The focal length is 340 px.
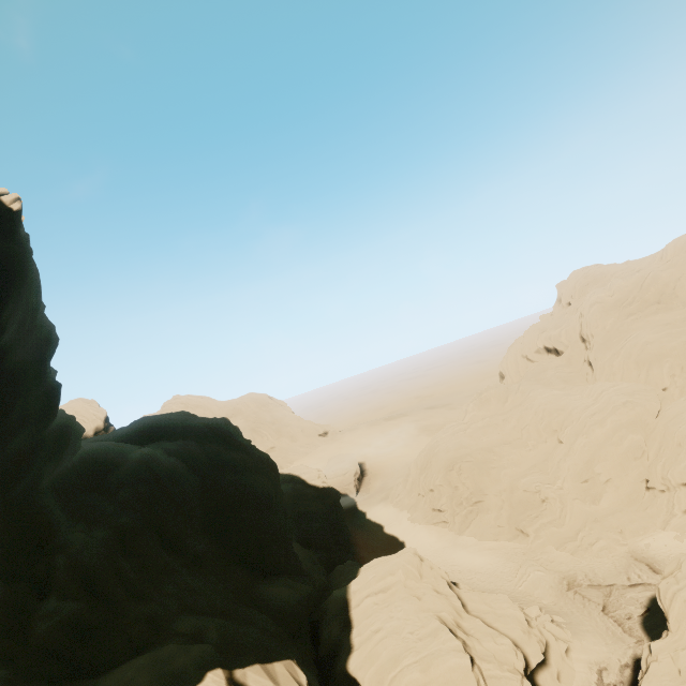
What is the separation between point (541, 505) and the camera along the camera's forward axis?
40938mm

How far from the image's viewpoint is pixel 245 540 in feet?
96.7

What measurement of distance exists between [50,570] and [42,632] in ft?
11.9

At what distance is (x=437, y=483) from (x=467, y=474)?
4.33m

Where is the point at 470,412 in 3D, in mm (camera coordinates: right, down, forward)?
(19511, 10620, 52688)

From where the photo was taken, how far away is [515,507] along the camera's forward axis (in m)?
42.1

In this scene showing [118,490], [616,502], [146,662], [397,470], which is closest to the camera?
[146,662]

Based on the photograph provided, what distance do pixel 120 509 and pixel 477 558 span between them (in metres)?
38.3

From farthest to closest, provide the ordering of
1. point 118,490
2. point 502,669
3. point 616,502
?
point 616,502
point 118,490
point 502,669

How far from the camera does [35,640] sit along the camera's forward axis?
13.7m

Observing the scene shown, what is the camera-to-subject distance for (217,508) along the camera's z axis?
30500 millimetres

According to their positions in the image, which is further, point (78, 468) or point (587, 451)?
point (587, 451)

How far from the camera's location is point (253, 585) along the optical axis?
26312mm

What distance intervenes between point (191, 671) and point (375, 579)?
15.4 metres

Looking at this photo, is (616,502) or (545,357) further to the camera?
(545,357)

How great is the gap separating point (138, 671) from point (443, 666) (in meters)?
14.4

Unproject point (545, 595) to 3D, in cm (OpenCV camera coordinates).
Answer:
(1907, 2383, 3238)

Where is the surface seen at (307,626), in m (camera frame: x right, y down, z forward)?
(-2.70, 21.34, 25.81)

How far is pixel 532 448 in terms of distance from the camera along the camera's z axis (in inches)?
1769

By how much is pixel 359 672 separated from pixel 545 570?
23976 millimetres

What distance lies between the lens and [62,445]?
67.9 feet

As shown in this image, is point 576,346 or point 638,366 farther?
point 576,346

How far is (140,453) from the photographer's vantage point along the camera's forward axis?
2728cm
